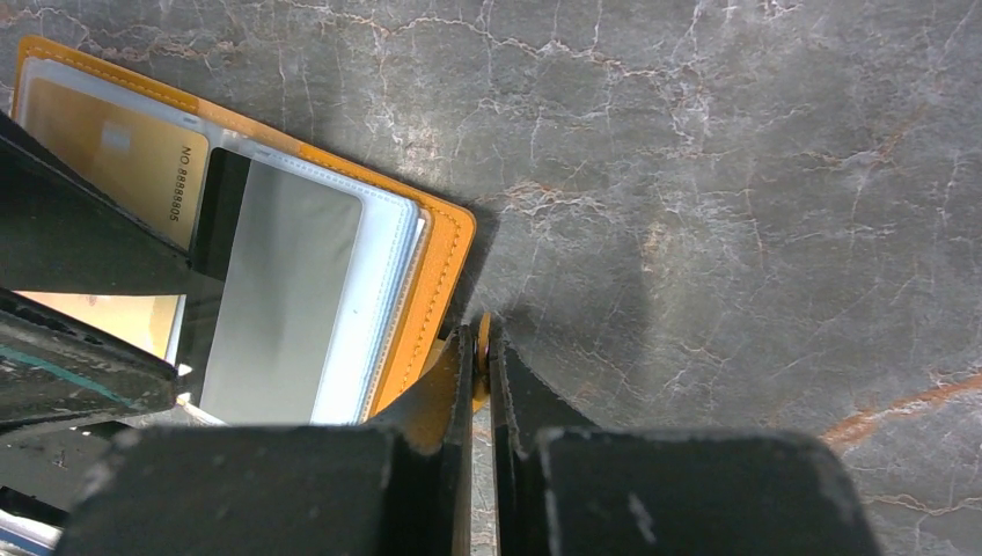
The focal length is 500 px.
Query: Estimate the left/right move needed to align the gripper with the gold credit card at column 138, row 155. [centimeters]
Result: left by 10.8 cm
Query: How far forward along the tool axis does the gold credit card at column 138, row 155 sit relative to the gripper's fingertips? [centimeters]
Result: about 4.6 cm
